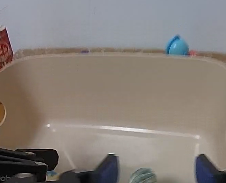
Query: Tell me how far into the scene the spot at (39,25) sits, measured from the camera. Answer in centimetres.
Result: I'd estimate 66.0 cm.
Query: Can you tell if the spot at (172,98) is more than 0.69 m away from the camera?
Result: No.
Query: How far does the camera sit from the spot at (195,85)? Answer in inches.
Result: That's 11.8 in.
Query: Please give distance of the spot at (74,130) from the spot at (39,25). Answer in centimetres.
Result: Approximately 39.1 cm.
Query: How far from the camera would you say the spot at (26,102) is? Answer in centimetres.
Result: Roughly 37.2 cm from the viewpoint.
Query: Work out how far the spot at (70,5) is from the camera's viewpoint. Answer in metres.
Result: The depth is 0.599 m.
